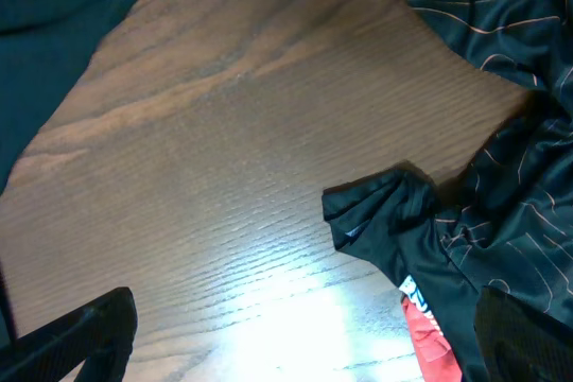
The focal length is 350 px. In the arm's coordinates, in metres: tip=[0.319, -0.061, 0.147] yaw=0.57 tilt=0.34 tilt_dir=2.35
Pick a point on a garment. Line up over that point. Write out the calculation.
Garment: pixel (537, 237)
Spot straight below the gripper: (319, 216)
Error right in the picture ≈ 0.139 m
Error up in the picture ≈ -0.006 m
Picture right, in the arm's axes = (cos(yaw), sin(yaw)) = (cos(0.57), sin(0.57)) = (0.842, 0.540)
Picture up, in the arm's axes = (-sin(yaw), cos(yaw)) = (-0.540, 0.842)
Move = error right · picture right + error up · picture up = 0.139 · (0.842, 0.540) + (-0.006) · (-0.540, 0.842) = (0.120, 0.070) m
New position = tip + move = (0.319, -0.061) + (0.120, 0.070) = (0.439, 0.009) m
Length of the move = √(0.120² + 0.070²) = 0.139 m
Lined up to begin with (within 0.02 m)? 0.139 ≥ 0.02, so no
